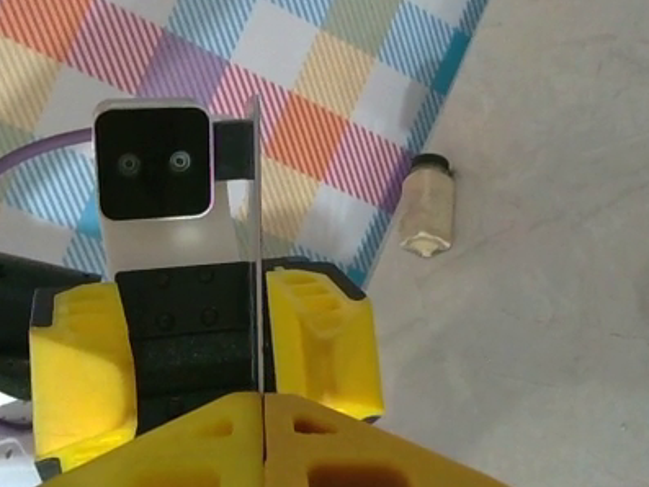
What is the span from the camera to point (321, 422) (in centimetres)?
8.3

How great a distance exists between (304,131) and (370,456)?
30.12 inches

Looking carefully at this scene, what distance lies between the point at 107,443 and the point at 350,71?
732 millimetres

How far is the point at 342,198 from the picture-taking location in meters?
0.860

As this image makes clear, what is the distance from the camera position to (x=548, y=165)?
23.60 inches

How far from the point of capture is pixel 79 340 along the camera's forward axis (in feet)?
0.520

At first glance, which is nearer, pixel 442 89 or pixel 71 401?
pixel 71 401

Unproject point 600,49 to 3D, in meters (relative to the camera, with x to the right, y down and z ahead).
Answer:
(0.249, -0.176, 0.595)

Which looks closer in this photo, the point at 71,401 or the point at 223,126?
the point at 71,401

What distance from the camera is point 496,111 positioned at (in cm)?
69.9

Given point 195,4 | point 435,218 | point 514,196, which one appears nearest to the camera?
point 514,196

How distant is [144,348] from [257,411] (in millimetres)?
148

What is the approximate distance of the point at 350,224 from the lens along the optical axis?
2.863 ft

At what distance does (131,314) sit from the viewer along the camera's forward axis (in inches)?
8.70

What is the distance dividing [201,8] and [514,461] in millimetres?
574

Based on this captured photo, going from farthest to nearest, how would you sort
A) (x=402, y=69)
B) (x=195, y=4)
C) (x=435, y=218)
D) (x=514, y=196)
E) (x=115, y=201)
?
(x=402, y=69)
(x=195, y=4)
(x=435, y=218)
(x=514, y=196)
(x=115, y=201)

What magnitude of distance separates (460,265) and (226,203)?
44.7 cm

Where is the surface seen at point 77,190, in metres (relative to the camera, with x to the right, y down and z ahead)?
(-0.288, -0.061, 0.722)

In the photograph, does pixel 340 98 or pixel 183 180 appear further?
pixel 340 98

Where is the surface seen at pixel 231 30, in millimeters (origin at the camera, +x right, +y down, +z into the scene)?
(-113, -260, 758)

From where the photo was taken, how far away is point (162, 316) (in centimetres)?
22.4

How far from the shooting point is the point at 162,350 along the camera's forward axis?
0.225 meters

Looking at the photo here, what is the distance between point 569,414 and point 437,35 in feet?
1.797
